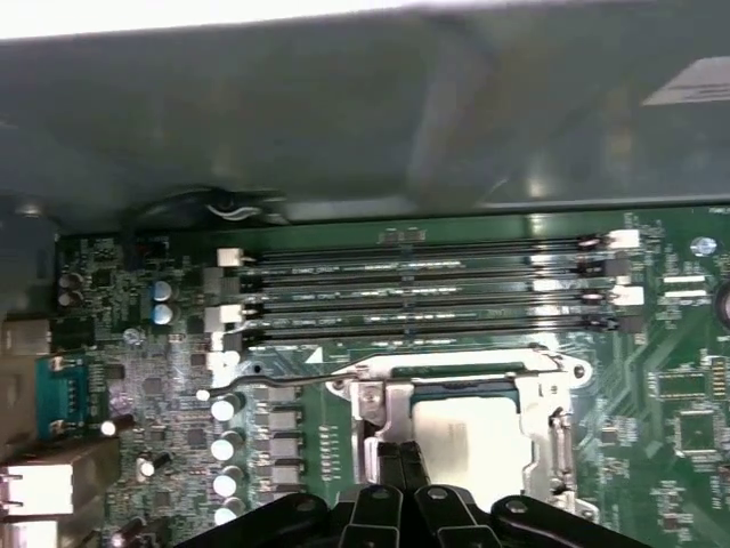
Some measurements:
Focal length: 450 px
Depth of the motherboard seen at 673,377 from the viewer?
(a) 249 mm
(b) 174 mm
b
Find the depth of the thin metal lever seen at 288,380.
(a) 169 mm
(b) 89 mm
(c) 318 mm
a
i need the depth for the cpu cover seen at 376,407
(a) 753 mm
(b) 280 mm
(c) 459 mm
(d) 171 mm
d
